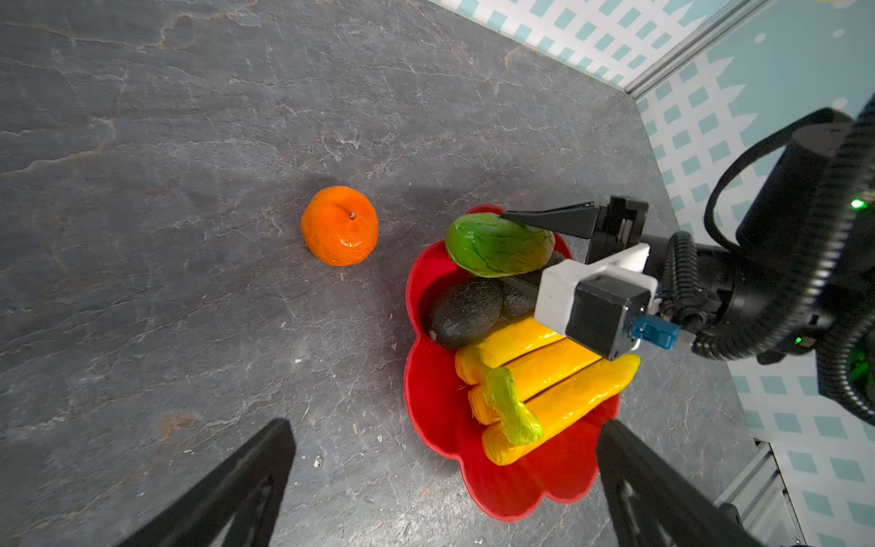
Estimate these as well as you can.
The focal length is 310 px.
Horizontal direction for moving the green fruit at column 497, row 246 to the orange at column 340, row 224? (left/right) Left
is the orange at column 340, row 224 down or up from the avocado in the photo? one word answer Up
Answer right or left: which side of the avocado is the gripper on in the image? Left
